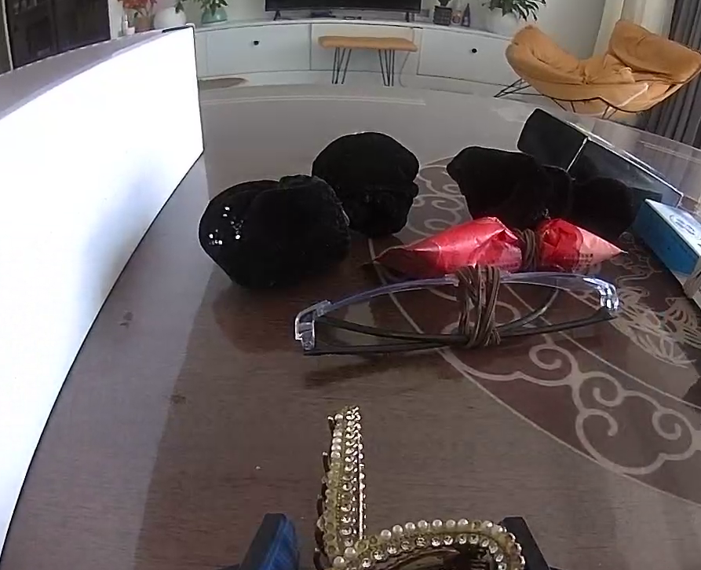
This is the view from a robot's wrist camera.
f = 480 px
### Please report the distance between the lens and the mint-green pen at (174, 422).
I don't see any mint-green pen in this image.

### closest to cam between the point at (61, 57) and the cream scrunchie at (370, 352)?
No cream scrunchie in view, so I can't say.

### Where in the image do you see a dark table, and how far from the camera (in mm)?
(558, 457), 143 millimetres

